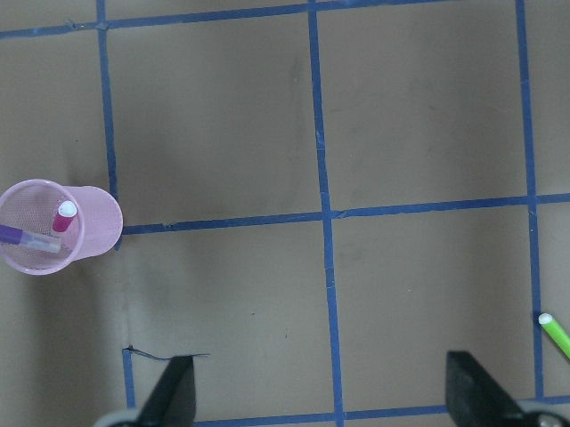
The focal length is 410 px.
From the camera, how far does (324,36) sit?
0.47 metres

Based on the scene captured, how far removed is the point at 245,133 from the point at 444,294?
299 mm

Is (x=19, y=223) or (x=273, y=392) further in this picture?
(x=273, y=392)

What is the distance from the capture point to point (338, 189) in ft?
1.58

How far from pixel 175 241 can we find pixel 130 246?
0.173 ft

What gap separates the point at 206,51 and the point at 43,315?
366 mm

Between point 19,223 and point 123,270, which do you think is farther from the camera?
point 123,270

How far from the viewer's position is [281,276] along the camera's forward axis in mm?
485

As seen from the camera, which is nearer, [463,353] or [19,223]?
[463,353]

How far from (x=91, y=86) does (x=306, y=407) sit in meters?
0.45

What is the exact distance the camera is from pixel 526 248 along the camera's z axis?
0.48m

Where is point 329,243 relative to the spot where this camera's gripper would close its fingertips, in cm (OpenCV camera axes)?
(3.7, -2.3, 32.3)

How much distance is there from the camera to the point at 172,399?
118 mm

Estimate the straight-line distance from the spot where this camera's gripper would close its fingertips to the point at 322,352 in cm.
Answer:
34.6

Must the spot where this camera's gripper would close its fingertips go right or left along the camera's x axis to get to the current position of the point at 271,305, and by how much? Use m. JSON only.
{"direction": "left", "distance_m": 0.030}

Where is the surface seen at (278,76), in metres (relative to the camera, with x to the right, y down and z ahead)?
(-0.010, -0.158, 0.477)

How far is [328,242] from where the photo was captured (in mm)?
483

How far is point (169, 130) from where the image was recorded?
1.576ft

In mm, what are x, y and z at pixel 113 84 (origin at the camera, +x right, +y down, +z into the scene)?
(-201, -149, 479)

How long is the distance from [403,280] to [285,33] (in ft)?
1.04

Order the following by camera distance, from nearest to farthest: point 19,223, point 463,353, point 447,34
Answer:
point 463,353, point 19,223, point 447,34

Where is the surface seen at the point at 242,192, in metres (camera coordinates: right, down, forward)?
(-0.051, -0.024, 0.482)

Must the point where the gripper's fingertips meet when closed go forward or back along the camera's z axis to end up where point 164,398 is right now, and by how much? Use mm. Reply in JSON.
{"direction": "back", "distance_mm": 44}

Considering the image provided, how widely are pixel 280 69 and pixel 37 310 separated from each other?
15.82 inches

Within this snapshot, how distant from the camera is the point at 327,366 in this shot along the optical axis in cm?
48.8

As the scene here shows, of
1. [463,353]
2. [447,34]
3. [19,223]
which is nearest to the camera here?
[463,353]

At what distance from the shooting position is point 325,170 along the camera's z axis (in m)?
0.48
